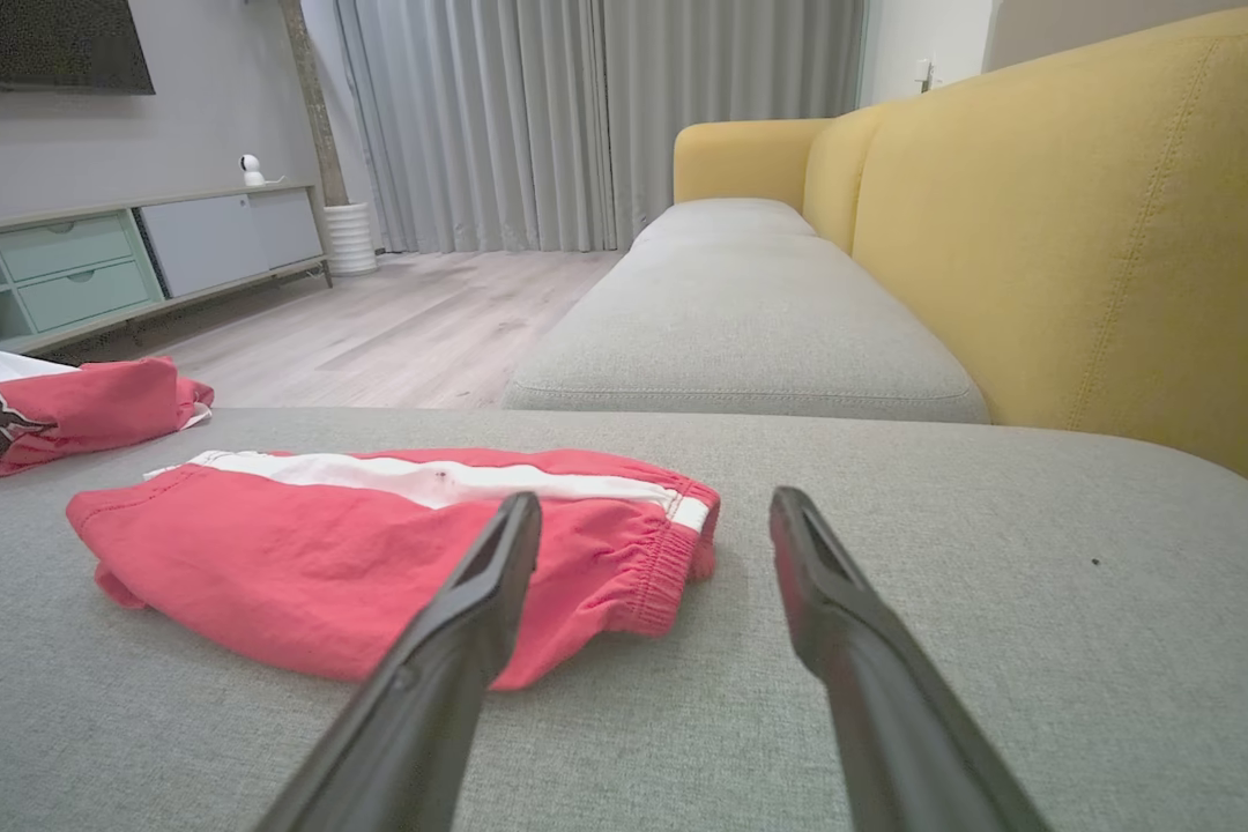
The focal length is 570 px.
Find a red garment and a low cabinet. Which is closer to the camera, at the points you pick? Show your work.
Red garment: pixel (369, 555), depth ≈ 24.2 cm
Low cabinet: pixel (81, 266), depth ≈ 172.7 cm
Comparison: 24.2 < 172.7
Closer: red garment
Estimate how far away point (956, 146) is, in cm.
81.7
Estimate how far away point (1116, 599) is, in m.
0.253
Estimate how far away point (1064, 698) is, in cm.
20.8
